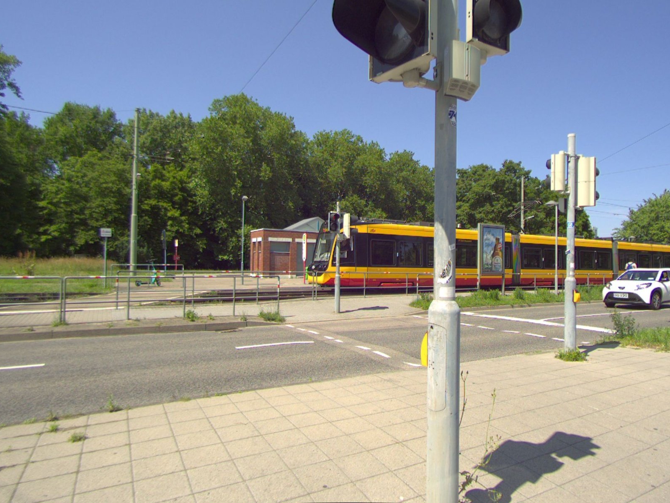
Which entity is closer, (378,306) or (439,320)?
(439,320)

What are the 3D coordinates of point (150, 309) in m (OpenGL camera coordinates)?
(-4.99, -1.52, -11.42)

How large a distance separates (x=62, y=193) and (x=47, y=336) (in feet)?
145

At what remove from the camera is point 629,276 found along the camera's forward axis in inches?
605

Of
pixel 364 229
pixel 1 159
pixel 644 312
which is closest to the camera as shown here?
pixel 644 312

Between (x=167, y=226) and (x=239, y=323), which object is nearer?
(x=239, y=323)

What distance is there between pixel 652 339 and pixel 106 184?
4979cm

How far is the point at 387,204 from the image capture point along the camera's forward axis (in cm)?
7558

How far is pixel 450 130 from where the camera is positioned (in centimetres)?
203

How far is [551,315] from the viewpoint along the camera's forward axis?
1198cm

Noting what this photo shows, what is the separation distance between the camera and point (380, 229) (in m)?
20.4

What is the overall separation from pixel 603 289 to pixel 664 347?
10.2 meters

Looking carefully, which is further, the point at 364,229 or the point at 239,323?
the point at 364,229

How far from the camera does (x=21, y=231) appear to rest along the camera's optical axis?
146 ft

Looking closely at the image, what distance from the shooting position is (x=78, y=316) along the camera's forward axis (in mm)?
10094

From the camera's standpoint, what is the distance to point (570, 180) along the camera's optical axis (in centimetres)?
622

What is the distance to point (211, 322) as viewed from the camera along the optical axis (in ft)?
33.5

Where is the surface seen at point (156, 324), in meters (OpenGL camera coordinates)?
(-4.08, -1.60, -9.65)

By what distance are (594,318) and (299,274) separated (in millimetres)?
21020

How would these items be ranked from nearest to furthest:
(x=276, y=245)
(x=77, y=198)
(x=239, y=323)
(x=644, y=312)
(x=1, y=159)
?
(x=239, y=323) < (x=644, y=312) < (x=276, y=245) < (x=1, y=159) < (x=77, y=198)

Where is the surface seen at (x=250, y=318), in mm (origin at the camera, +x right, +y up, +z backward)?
(-2159, -1641, -10650)

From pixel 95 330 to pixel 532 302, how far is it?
14.6 m

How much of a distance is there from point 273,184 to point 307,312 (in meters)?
44.2
